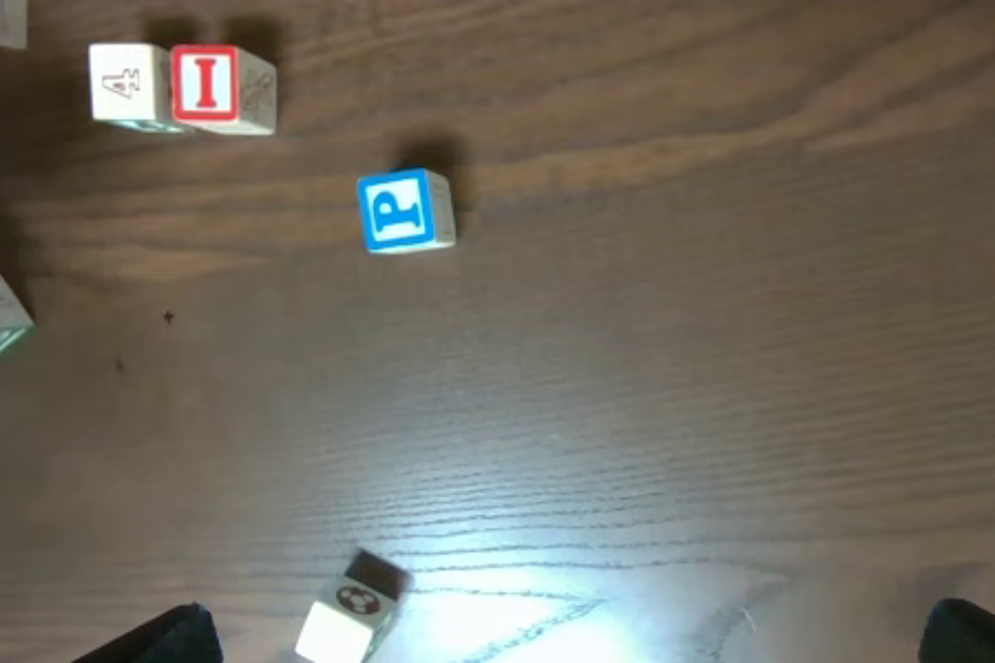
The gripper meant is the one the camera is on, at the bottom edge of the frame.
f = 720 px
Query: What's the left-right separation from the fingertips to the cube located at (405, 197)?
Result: left by 6.3 centimeters
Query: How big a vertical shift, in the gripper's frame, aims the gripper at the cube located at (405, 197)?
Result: up by 2.4 centimeters
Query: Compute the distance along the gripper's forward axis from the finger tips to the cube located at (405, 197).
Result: 22.1 centimeters
